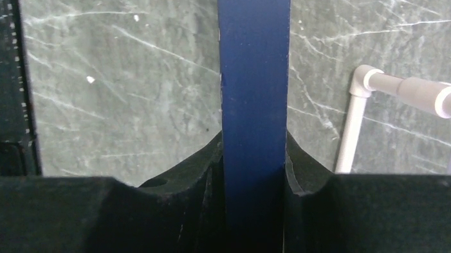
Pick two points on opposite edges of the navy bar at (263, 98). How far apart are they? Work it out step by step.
Actual size ≈ 1.7 cm
Edges: (222, 98), (286, 98)
Size in pixels = 286 − 222 = 64 px
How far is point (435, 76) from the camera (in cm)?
48.4
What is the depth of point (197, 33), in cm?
38.9
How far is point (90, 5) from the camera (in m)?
0.354
